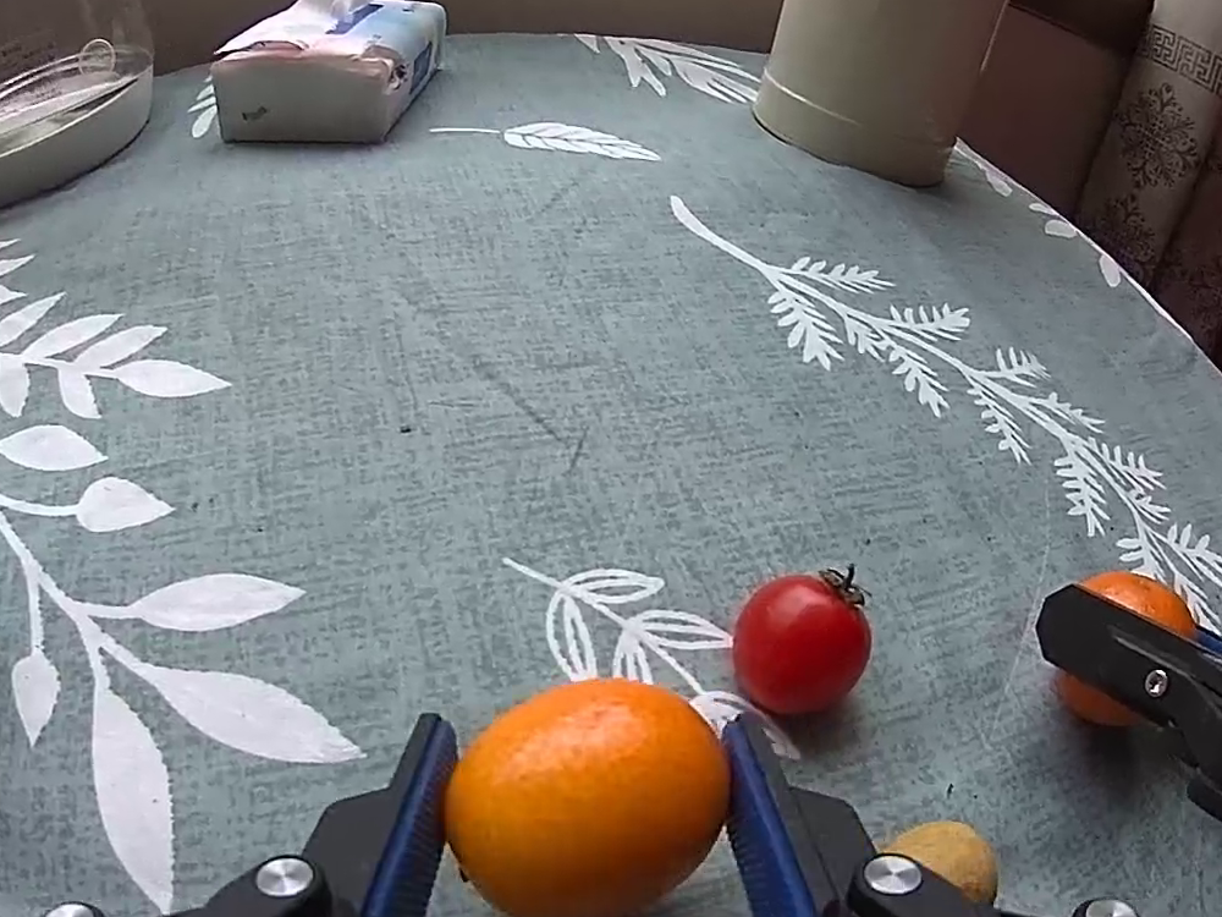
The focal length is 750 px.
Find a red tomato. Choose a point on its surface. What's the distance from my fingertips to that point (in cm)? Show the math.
Where the fingertips would meet: at (581, 742), depth ≈ 13.1 cm
Red tomato: at (797, 631), depth ≈ 14.5 cm
Forward = object depth − fingertip depth = 14.5 − 13.1 = 1.4 cm
Right of the fingertips ≈ 4.3 cm
Down from the fingertips ≈ -1.8 cm
Distance = √(forward² + right² + down²) = √(1.4² + 4.3² + (-1.8)²) = 4.9 cm
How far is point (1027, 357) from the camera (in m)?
0.260
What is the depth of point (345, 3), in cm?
31.7
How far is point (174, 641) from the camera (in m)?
0.151
